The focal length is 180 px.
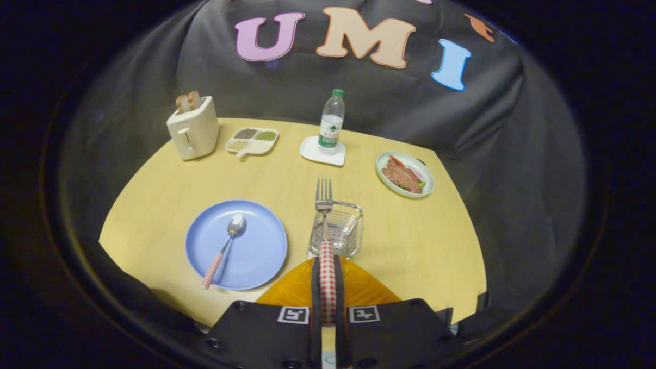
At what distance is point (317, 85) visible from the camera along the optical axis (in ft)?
1.97

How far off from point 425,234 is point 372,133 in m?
0.54

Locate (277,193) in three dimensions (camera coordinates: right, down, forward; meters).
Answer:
(-0.120, 0.023, 0.413)

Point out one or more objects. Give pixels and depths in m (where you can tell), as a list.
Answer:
- fork (325, 203)
- orange mat (363, 285): 0.090 m
- wire cutlery holder (345, 231)
- water bottle (332, 119)
- blue plate (236, 244): 0.297 m
- cream toaster (192, 127): 0.365 m

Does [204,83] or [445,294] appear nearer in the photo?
[445,294]

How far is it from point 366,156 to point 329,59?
45.1 centimetres

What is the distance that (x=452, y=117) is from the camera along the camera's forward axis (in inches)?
23.12

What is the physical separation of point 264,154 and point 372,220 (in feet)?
1.22

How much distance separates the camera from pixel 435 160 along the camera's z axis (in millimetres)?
638

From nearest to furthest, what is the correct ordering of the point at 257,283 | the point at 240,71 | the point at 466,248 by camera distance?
the point at 257,283
the point at 466,248
the point at 240,71

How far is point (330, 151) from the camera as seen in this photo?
538 mm

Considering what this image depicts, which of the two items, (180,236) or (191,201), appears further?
(191,201)

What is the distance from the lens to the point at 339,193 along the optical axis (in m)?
0.44

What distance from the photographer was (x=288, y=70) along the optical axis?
0.55 metres

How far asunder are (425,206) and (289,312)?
0.48 m

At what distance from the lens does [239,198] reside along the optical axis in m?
0.38

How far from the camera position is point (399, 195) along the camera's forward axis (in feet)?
1.50

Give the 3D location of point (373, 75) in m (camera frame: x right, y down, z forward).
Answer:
(0.172, -0.474, 0.538)
